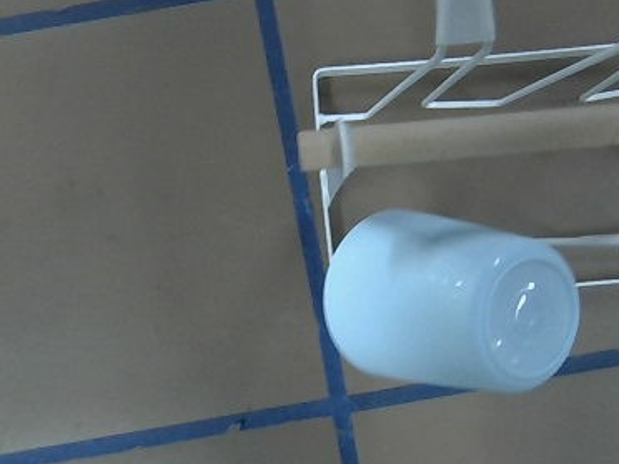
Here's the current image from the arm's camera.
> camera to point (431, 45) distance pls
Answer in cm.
43.1cm
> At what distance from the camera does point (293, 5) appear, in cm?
43.3cm
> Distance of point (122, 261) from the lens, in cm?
42.8cm
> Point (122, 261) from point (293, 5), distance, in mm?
169mm
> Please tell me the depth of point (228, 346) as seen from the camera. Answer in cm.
42.5cm
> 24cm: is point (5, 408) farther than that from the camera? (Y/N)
Y
